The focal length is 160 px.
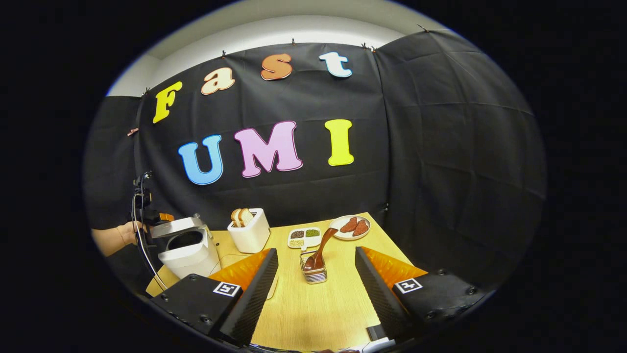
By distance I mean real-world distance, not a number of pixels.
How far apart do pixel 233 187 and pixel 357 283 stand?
85.8cm

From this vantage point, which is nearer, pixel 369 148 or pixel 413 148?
pixel 413 148

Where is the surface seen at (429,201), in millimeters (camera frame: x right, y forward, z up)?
(659, 708, -139)

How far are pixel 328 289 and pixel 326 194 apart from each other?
2.125 feet

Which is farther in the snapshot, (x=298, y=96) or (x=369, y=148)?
(x=369, y=148)

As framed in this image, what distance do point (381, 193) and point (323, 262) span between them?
0.75 m

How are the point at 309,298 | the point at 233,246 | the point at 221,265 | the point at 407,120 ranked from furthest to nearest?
the point at 407,120 → the point at 233,246 → the point at 221,265 → the point at 309,298

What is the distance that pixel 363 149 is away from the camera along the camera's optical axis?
927 mm

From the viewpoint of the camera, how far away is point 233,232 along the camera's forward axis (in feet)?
1.88

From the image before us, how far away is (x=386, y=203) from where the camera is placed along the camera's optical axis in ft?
3.41

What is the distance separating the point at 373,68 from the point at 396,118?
1.626ft

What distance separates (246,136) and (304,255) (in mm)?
763

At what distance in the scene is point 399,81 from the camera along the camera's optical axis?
27.90 inches

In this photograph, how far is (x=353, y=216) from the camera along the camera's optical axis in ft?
2.60

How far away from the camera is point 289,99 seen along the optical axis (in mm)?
805

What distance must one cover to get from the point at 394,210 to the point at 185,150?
1.48m

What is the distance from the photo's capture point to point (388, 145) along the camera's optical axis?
94.8 cm

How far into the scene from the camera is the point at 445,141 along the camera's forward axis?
1.859 feet

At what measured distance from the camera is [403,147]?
0.84m

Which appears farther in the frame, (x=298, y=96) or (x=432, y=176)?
(x=298, y=96)

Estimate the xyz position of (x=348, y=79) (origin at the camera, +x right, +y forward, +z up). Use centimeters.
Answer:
(22.7, 81.5, 75.7)

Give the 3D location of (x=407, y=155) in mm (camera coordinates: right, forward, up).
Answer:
(571, 830, 171)

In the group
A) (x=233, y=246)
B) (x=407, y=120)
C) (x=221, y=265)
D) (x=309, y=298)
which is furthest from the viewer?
(x=407, y=120)
